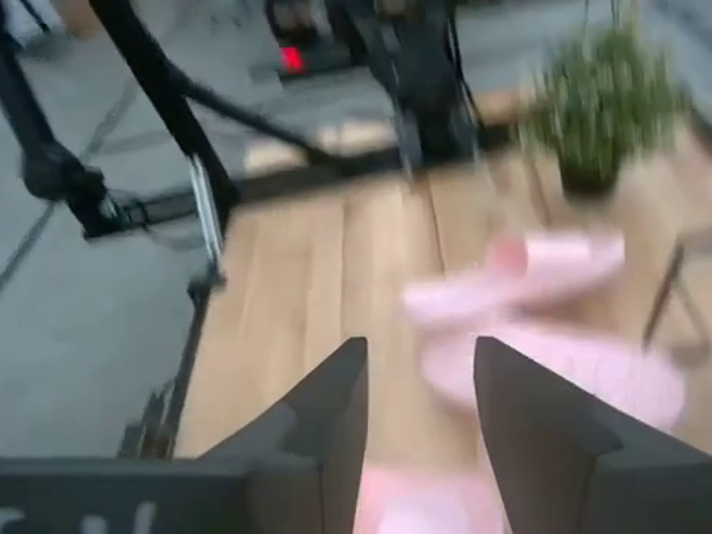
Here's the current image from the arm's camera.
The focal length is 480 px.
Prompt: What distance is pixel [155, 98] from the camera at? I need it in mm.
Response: 690

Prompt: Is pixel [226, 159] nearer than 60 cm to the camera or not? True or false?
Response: False.

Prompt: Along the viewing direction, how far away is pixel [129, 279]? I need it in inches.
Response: 87.7

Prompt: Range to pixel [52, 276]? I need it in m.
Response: 2.415

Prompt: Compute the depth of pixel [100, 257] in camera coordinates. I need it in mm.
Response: 2421

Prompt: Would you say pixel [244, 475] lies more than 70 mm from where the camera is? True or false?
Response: False.

